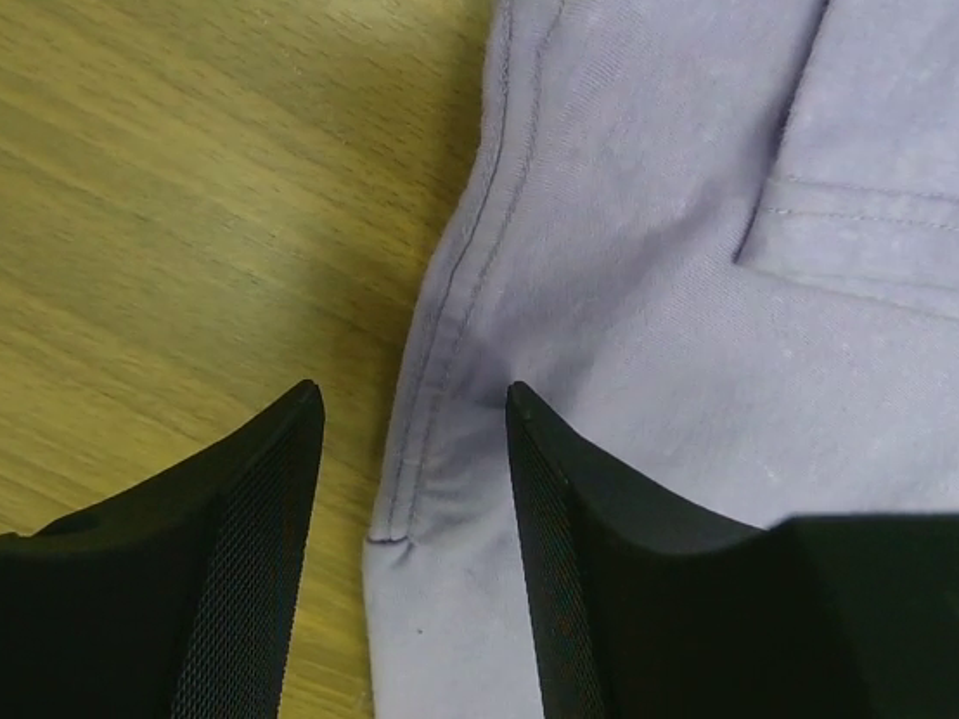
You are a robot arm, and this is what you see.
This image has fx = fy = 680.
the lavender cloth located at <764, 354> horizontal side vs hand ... right
